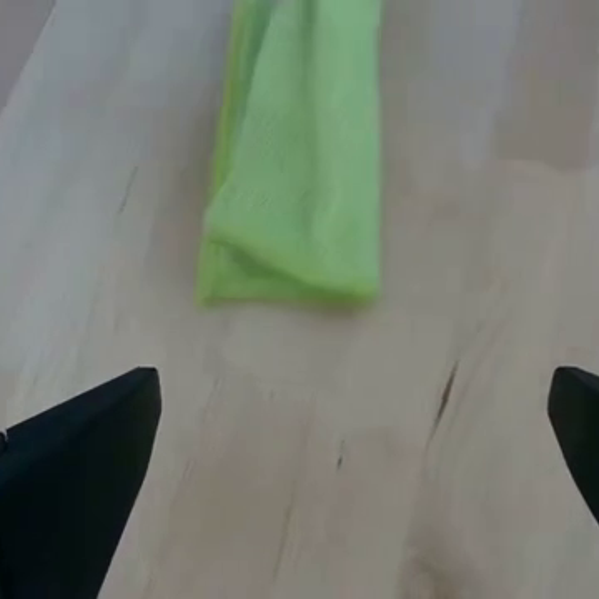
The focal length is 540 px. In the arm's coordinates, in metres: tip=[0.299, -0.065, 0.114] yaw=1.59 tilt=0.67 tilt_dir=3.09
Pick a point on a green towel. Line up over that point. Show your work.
Green towel: pixel (290, 248)
Where the gripper would land: (315, 439)
Offset right in the picture ≈ -0.012 m
Offset up in the picture ≈ 0.075 m
Picture right, in the arm's axes = (cos(yaw), sin(yaw)) = (cos(1.59), sin(1.59)) = (-0.019, 1.000)
Picture up, in the arm's axes = (-sin(yaw), cos(yaw)) = (-1.000, -0.019)
Move = offset right × picture right + offset up × picture up = -0.012 × (-0.019, 1.000) + 0.075 × (-1.000, -0.019) = (-0.075, -0.013) m
Target = tip + move = (0.299, -0.065) + (-0.075, -0.013) = (0.224, -0.078) m
Length of the move = √((-0.075)² + (-0.013)²) = 0.076 m
Lined up before moving (within 0.02 m)? 0.076 ≥ 0.02, so no
